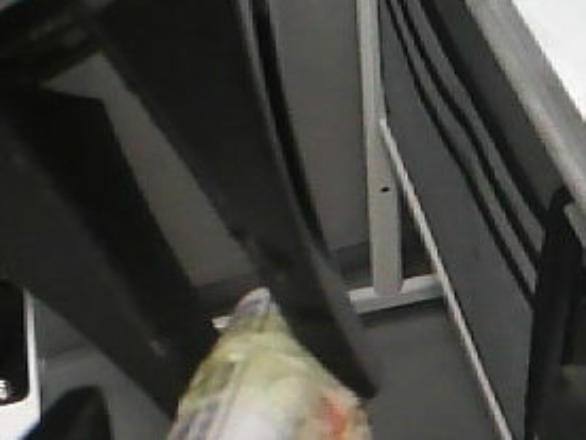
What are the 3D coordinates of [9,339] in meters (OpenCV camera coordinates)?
(-0.127, 0.053, 0.477)

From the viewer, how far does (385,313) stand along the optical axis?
1.367 metres

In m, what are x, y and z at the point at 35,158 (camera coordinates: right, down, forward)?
(-0.036, -0.009, 0.149)

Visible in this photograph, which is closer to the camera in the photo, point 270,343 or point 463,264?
point 270,343

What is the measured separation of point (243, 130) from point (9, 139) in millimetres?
33

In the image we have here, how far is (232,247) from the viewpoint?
16.6 cm

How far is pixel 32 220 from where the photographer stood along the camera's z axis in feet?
0.497

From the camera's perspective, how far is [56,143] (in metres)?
0.153

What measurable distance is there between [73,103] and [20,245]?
24mm

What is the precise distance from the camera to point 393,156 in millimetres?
1024

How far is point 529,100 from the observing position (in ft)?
1.435

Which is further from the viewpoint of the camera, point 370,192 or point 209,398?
point 370,192

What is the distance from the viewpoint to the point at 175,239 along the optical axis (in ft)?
0.532

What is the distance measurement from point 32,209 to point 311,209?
41mm

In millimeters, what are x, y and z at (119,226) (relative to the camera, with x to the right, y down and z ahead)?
(-26, 1, 157)

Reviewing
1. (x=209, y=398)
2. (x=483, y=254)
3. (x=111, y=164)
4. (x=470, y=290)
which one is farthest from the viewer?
(x=470, y=290)

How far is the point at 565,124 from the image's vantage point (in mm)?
424

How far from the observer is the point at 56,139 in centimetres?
15.4

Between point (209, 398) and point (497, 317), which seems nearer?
point (209, 398)

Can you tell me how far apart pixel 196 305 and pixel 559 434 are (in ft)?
0.232

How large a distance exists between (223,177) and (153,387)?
33 mm

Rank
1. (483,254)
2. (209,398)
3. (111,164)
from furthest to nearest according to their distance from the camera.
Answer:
(483,254) → (111,164) → (209,398)

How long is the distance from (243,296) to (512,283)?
0.524m
